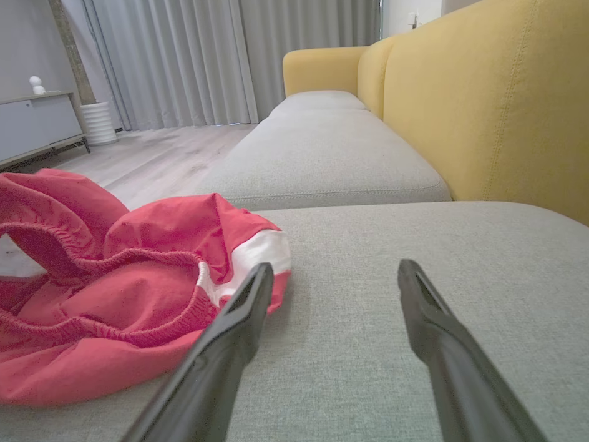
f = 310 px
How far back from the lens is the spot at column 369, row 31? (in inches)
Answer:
About 127.1 in from the camera.
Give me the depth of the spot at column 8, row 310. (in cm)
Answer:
It's about 24.4 cm away.
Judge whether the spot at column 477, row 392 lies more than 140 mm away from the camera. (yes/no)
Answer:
No.
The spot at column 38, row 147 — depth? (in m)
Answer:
Roughly 2.388 m.
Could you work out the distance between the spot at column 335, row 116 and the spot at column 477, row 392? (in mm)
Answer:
Around 1275 mm, point to point.
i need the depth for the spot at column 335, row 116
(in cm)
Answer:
It's about 124.2 cm away.
